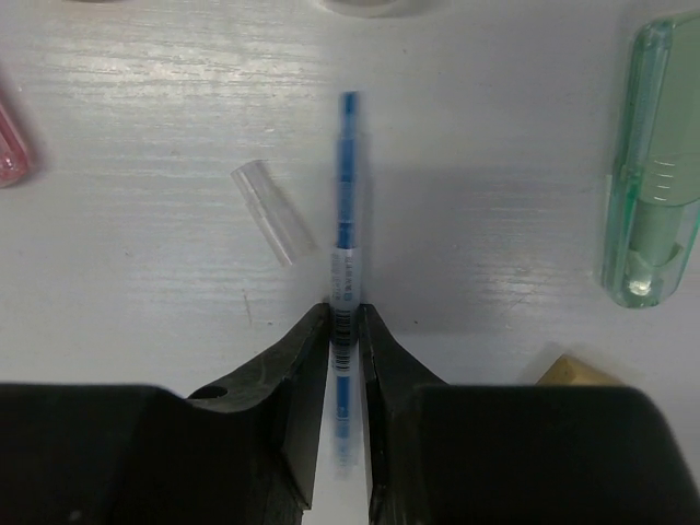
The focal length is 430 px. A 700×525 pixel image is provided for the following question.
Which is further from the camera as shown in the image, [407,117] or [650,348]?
[650,348]

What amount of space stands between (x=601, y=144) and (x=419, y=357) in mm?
91

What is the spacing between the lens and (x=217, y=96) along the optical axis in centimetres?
12.3

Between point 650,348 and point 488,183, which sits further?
point 650,348

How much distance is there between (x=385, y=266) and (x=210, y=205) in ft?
0.195

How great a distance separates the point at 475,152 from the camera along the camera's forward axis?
12.9cm

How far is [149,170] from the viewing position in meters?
0.131

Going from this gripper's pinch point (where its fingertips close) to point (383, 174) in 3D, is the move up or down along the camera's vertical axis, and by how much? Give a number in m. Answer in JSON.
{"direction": "up", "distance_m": 0.045}

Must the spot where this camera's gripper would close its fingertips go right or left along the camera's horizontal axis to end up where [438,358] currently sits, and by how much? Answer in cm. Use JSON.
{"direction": "right", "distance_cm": 3.5}

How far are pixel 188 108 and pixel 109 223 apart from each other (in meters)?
0.047

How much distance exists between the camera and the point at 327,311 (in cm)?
14.0

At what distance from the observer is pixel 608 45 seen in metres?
0.117

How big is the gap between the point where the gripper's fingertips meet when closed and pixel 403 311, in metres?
0.021

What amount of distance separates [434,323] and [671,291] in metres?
0.076

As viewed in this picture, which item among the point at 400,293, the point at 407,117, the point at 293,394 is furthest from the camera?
the point at 400,293

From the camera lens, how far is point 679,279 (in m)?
0.136

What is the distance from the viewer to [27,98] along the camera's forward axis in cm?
12.3

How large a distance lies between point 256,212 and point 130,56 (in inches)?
2.17

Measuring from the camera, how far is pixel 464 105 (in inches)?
4.86

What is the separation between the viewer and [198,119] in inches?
4.92

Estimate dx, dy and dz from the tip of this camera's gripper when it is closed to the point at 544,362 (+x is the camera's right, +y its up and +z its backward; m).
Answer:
(0.074, -0.019, -0.009)

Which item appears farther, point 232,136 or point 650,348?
point 650,348

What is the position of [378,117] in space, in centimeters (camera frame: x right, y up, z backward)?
(0.6, 4.1, -12.5)

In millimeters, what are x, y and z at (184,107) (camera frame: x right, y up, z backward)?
(-51, 44, -124)

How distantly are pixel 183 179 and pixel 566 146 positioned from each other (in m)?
0.117

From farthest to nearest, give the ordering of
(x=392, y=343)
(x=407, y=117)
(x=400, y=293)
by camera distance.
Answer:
(x=400, y=293), (x=407, y=117), (x=392, y=343)

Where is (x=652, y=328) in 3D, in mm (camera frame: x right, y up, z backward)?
(105, -25, -152)
